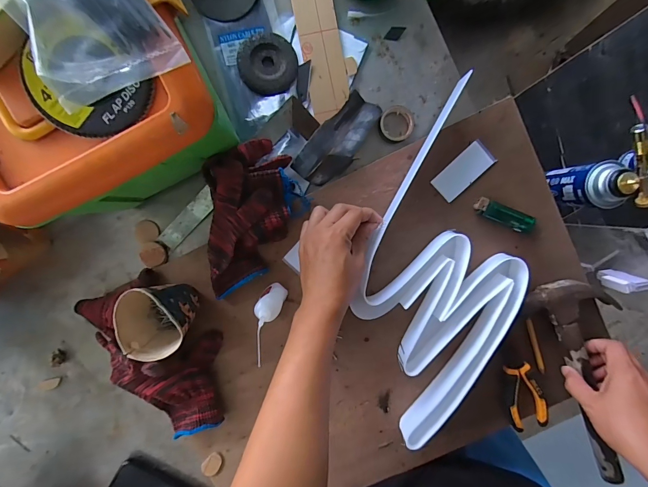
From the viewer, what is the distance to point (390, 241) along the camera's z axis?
456 mm

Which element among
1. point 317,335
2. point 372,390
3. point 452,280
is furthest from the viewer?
point 372,390

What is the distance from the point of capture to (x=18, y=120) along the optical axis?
0.27 meters

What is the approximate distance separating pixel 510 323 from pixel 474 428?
17.6cm

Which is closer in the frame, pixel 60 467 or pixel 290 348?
pixel 290 348

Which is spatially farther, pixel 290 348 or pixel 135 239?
pixel 135 239

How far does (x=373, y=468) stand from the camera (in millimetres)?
486

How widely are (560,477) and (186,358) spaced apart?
0.90 m

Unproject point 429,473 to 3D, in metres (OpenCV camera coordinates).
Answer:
(0.148, 0.321, 0.474)

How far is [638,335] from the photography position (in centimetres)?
124.9

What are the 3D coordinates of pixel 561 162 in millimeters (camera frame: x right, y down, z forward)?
(445, -151, 635)

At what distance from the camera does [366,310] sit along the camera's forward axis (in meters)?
0.46

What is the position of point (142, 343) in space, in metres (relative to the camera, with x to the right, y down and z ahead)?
(-0.213, 0.116, 0.396)

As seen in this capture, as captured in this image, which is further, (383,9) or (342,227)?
(383,9)

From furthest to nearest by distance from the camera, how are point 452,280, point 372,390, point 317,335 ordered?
point 372,390 > point 452,280 > point 317,335

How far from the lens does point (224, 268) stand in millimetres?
430

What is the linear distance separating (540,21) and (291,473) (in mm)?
1477

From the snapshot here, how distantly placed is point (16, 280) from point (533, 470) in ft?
2.70

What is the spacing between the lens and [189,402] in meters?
0.45

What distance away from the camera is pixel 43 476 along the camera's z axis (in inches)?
19.87

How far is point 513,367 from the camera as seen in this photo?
0.47 m

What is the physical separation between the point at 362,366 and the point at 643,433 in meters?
0.31

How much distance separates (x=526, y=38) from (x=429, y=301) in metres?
1.19
